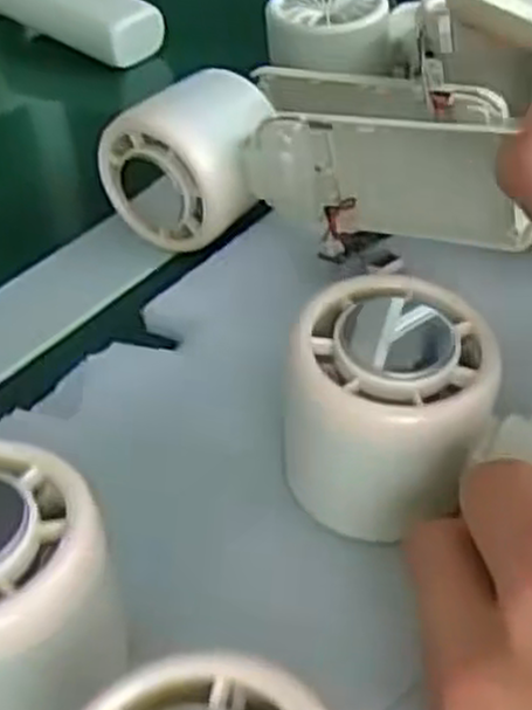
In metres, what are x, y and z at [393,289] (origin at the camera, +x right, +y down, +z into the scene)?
(0.035, -0.018, 0.251)

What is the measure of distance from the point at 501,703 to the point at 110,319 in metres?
0.220

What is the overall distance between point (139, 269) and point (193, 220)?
30 millimetres

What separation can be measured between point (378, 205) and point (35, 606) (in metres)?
0.206

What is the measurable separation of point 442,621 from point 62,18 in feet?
1.414

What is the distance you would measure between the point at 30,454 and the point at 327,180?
0.175 m

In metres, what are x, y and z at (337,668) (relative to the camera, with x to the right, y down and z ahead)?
(0.018, 0.079, 0.225)

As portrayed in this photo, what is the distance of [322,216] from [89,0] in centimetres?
24.2

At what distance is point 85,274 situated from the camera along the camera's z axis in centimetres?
37.3

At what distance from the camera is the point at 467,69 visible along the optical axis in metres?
0.355

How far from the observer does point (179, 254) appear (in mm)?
368

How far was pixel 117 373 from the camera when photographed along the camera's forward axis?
1.010 feet

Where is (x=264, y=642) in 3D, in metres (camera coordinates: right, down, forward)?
(0.000, 0.074, 0.232)

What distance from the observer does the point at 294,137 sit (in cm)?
33.6

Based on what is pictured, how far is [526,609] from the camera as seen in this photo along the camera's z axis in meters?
0.163

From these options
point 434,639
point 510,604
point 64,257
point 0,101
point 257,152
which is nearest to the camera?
point 510,604

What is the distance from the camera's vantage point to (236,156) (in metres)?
0.351

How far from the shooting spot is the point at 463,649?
0.577 ft

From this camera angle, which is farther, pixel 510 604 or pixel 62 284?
pixel 62 284

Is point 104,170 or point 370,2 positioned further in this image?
point 370,2

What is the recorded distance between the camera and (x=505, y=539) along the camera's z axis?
0.174 meters

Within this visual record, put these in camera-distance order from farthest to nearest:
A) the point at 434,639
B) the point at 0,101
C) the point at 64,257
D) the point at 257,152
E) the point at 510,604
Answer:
the point at 0,101, the point at 64,257, the point at 257,152, the point at 434,639, the point at 510,604

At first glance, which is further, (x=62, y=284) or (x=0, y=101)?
(x=0, y=101)
